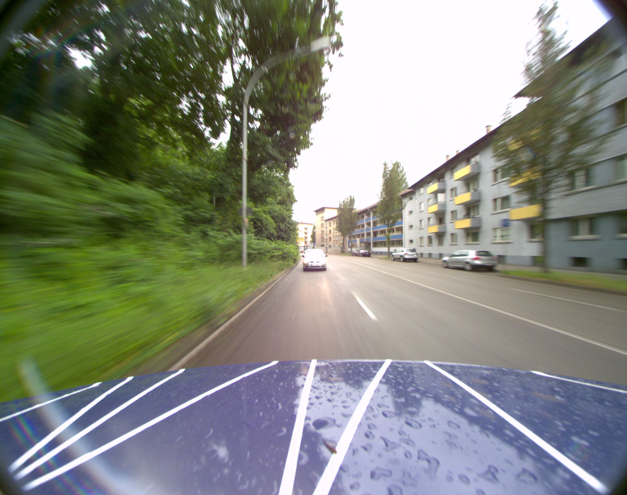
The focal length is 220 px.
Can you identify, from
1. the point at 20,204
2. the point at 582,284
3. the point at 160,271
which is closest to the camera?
the point at 20,204

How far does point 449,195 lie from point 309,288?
85.3 ft

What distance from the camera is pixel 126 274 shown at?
17.8 ft

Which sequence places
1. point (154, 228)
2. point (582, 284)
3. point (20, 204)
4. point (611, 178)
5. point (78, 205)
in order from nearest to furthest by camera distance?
1. point (20, 204)
2. point (78, 205)
3. point (154, 228)
4. point (582, 284)
5. point (611, 178)

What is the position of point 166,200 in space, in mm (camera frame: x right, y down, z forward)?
(-8526, -2825, 12697)

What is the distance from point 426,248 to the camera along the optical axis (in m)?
33.0

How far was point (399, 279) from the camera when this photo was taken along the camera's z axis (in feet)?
41.3

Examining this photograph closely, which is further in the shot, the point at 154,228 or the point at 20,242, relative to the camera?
the point at 154,228

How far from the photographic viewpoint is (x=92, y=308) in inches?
147

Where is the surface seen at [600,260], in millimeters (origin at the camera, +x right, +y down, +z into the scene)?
(15308, 553, 11771)

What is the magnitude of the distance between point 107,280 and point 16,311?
1903 millimetres

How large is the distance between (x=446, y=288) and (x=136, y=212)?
38.9 feet

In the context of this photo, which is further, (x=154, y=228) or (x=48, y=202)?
(x=154, y=228)

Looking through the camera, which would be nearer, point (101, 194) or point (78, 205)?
point (78, 205)

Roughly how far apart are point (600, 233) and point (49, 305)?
70.8 ft

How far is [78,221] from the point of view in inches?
211

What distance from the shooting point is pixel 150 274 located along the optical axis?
232 inches

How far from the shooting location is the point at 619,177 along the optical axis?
36.7 ft

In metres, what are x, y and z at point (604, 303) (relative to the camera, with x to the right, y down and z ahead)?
(9.28, 1.72, 7.04)

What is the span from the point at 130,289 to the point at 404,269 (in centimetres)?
1847

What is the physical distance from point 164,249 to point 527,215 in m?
22.3

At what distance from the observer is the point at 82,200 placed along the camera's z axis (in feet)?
19.8

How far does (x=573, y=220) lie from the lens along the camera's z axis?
43.3ft
